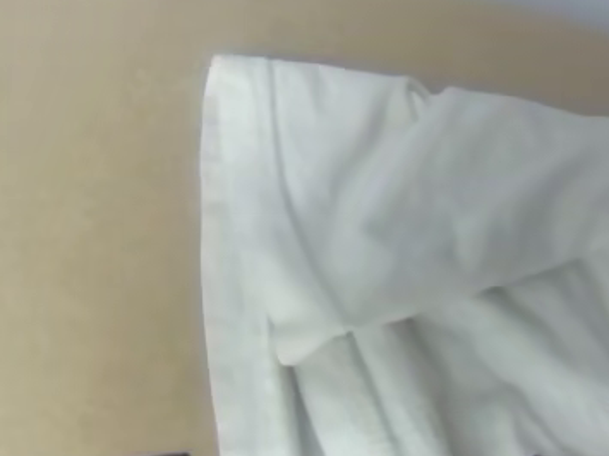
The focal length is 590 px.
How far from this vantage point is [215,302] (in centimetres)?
19.0

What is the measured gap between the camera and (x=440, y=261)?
0.220 meters

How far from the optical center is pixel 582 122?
0.964ft

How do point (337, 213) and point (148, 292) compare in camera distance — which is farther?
point (337, 213)

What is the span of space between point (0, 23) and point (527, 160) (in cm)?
26.2

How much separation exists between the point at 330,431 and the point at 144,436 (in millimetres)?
56

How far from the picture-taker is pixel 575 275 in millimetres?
234

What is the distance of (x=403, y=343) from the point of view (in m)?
0.196

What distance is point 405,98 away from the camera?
27.0 centimetres

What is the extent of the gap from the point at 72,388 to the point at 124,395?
1.6 cm

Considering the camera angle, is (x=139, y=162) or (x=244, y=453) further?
(x=139, y=162)

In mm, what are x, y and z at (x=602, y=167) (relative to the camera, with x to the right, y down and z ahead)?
(153, -36, 280)

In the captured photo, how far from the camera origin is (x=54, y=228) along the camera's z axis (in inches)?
7.60

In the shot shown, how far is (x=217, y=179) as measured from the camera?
219 mm

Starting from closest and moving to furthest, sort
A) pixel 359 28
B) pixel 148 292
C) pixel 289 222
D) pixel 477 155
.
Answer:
pixel 148 292 < pixel 289 222 < pixel 477 155 < pixel 359 28

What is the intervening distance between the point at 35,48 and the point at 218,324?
0.525 feet

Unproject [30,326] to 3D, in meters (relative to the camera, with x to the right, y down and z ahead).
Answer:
(-0.087, 0.028, 0.171)

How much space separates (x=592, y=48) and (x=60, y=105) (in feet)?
1.088

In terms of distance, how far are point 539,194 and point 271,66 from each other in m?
0.133

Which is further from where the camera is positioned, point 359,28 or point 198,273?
point 359,28

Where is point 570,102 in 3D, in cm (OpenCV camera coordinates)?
(14.9, -7.7, 31.1)

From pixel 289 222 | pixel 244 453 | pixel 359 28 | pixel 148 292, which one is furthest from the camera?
pixel 359 28

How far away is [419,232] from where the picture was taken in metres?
0.226
